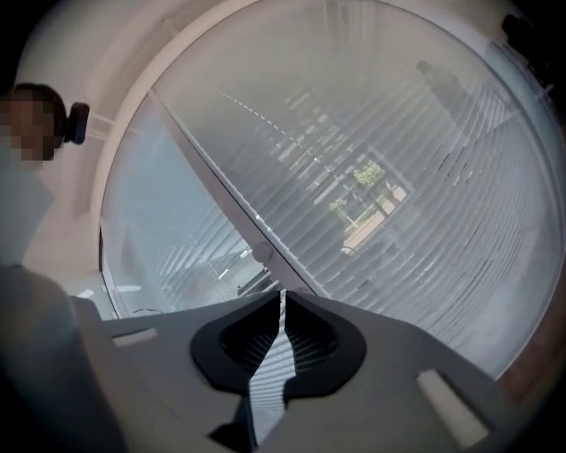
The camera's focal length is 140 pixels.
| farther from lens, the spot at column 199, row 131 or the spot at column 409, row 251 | the spot at column 199, row 131 |
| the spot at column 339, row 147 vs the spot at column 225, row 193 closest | the spot at column 339, row 147 |
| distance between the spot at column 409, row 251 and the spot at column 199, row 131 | 48.6 cm |
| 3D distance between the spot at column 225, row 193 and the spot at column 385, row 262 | 28.5 cm |
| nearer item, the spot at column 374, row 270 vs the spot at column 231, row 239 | the spot at column 374, row 270 |
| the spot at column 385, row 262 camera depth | 18.2 cm |
